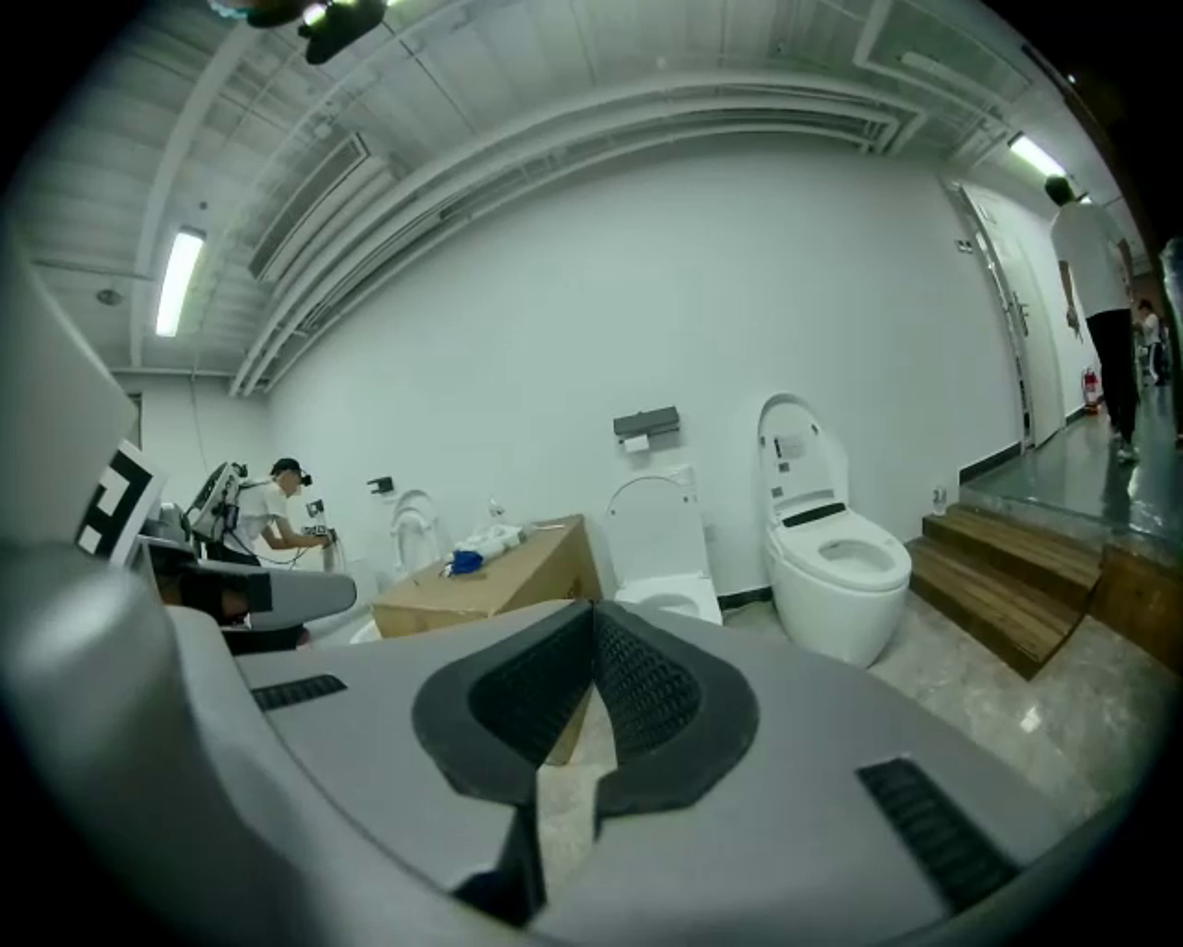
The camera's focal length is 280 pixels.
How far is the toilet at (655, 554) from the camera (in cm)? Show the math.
Physical size ≈ 35.6 cm
Edge pixels: (612, 563), (705, 544)
Size in the image = √((705 - 612)² + (563 - 544)²) = 95 px
Distance from the camera = focal length · physical size / size in the image = 280 · 35.6 / 95 = 104.9 cm
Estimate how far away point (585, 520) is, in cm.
138.4
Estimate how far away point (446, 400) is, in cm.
146.7
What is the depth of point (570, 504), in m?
1.386
